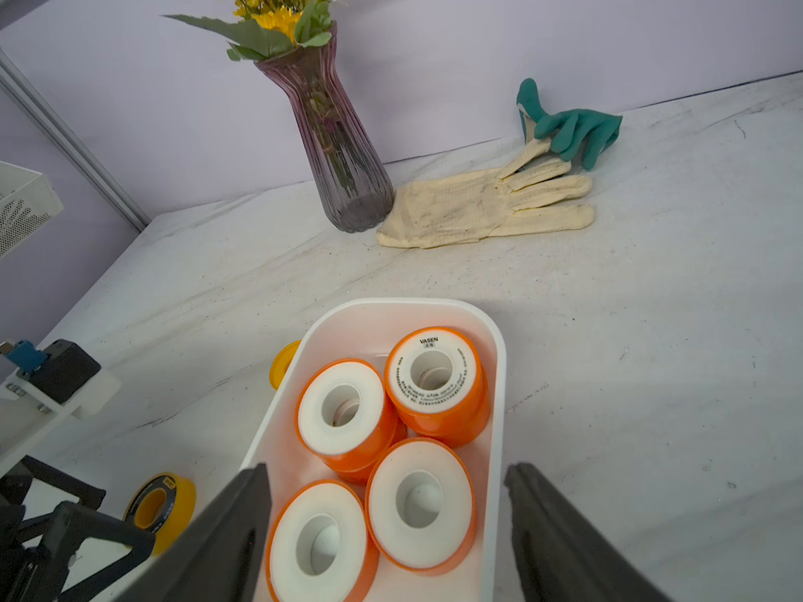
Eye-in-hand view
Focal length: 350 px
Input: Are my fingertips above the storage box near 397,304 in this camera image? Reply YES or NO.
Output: NO.
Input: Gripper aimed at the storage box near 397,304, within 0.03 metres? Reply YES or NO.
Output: NO
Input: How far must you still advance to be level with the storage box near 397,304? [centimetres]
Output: Looks like 19.2 centimetres.
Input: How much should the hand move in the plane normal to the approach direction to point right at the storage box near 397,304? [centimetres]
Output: The sideways and vertical offset from the gripper's axis to the storage box near 397,304 is 1.0 centimetres right and 5.3 centimetres down.
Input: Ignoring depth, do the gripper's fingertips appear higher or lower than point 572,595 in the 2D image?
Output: In the 2D image, the gripper's fingertips appear higher than point 572,595.
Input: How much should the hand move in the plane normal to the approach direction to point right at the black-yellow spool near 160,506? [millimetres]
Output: Move the gripper 194 millimetres left and 203 millimetres down.
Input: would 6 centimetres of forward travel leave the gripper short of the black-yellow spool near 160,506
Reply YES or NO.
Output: YES
